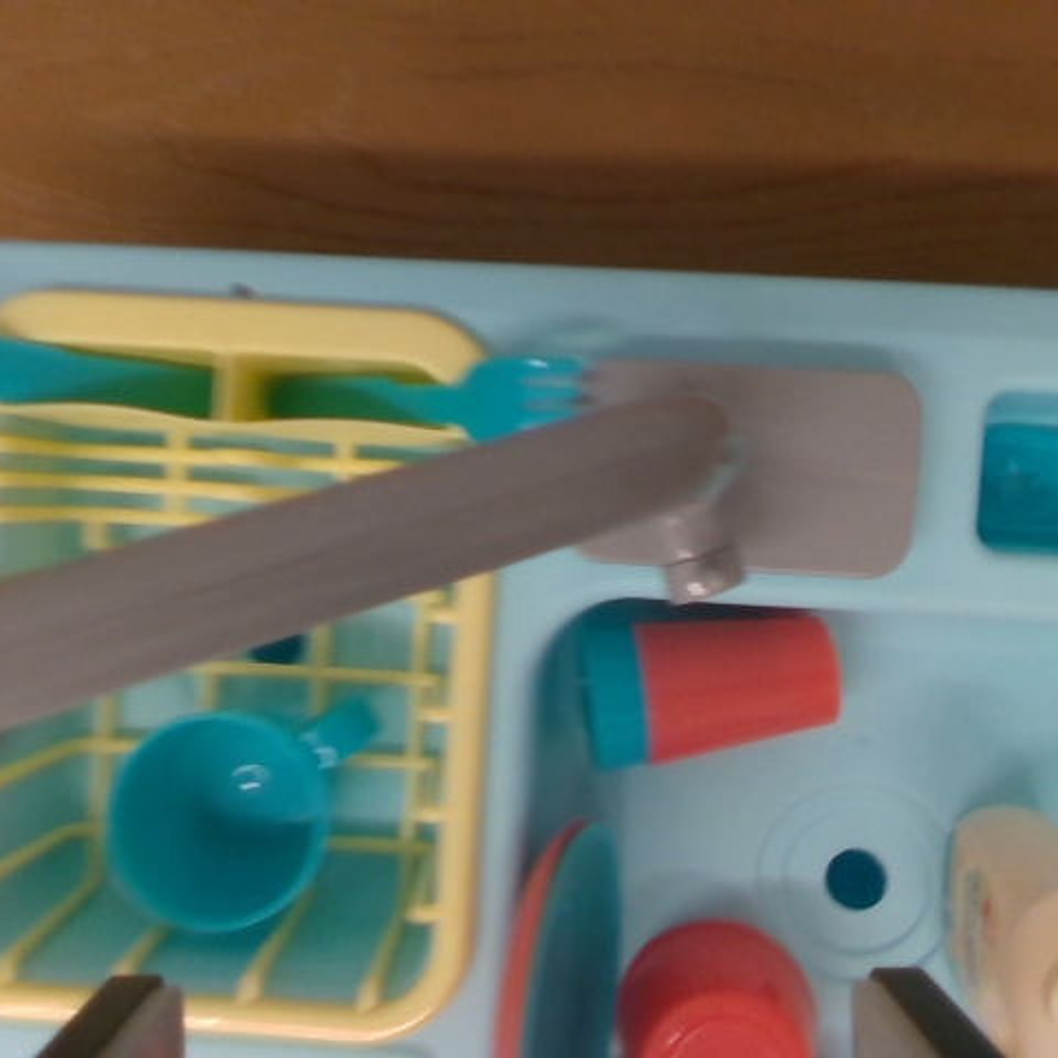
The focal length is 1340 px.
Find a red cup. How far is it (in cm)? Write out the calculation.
Pixel: (710, 990)
Edge pixels: (620, 988), (807, 988)
Size in the image = 807 - 620 = 187 px
Physical size: about 5.3 cm
Distance = focal length * physical size / size in the image = 1340 * 5.3 / 187 = 38.0 cm
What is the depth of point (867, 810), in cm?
39.8
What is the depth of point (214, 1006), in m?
0.331
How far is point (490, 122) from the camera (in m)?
0.439
